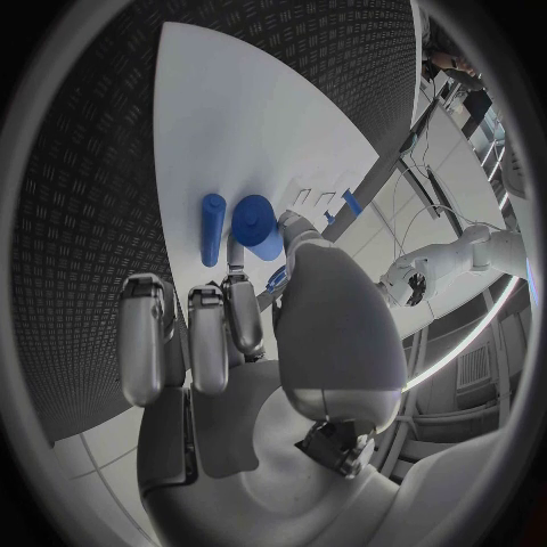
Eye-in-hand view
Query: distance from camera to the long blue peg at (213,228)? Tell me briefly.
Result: The long blue peg at (213,228) lies at roughly 8.6 centimetres from the camera.
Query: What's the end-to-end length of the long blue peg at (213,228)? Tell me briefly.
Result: The estimated length of the long blue peg at (213,228) is 4.6 centimetres.
